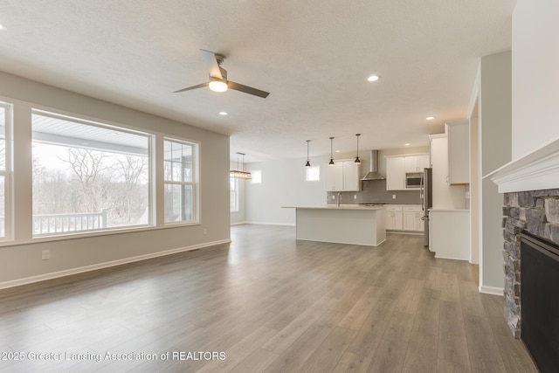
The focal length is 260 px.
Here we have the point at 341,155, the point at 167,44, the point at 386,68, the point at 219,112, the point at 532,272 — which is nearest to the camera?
the point at 532,272

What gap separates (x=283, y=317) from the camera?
2.50 meters

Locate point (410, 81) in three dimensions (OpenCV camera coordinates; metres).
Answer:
(1.81, -1.46, 3.67)

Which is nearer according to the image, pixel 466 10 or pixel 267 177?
pixel 466 10

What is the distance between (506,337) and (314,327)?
1.52 metres

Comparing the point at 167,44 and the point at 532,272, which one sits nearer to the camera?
the point at 532,272

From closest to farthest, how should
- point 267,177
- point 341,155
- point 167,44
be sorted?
1. point 167,44
2. point 341,155
3. point 267,177

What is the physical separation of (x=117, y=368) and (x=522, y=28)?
3.92m

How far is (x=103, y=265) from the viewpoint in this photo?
4.33 m

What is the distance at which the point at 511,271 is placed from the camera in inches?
90.1

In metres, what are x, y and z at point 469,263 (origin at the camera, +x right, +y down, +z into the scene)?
(3.24, 1.31, 4.51)

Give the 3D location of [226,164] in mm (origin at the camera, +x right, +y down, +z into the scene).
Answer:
(-1361, -562, 6816)

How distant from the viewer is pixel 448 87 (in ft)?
12.7

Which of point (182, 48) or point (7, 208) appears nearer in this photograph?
point (182, 48)

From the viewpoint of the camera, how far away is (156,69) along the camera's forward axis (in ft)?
10.9

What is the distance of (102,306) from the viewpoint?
2797 millimetres

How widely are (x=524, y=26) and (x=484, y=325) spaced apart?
8.14ft

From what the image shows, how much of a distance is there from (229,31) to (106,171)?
140 inches

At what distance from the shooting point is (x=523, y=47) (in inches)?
81.9

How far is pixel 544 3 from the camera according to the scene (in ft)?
5.62

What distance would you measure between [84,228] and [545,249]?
5.46m

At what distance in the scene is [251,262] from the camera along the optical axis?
460 centimetres

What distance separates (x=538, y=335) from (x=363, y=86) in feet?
10.7
